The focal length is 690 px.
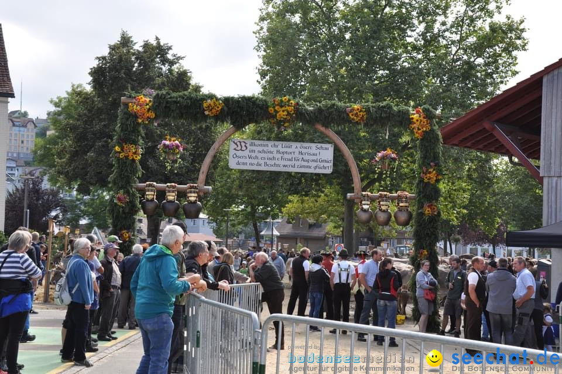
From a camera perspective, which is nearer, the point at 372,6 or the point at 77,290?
the point at 77,290

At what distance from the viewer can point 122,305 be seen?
1438 centimetres

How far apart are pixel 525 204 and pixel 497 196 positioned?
6.92m

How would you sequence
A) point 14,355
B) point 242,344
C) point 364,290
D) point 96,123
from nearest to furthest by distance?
point 242,344 → point 14,355 → point 364,290 → point 96,123

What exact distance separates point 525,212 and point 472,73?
27521 mm

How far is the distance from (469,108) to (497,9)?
610 centimetres

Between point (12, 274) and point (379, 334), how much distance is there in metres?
5.07

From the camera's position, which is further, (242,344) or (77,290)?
(77,290)

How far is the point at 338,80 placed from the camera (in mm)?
31734

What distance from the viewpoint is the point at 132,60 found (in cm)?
4059

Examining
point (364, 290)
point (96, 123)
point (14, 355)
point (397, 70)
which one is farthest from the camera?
point (96, 123)

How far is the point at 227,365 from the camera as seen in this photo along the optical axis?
21.5 ft

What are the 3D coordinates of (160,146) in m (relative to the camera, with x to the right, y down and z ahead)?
(-2.75, -0.93, 15.80)

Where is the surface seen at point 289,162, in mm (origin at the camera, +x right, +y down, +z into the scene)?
(193, -553, 15734)

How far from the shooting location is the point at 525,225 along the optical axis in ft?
189

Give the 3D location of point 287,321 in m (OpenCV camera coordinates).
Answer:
(0.05, 1.05, 5.39)

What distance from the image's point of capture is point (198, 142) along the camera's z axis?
41.3 metres

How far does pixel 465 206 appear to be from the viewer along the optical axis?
3916 cm

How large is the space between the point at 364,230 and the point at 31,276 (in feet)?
132

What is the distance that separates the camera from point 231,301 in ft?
32.2

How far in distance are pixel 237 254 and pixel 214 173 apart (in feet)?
29.3

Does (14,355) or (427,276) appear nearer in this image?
(14,355)

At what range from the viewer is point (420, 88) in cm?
3197
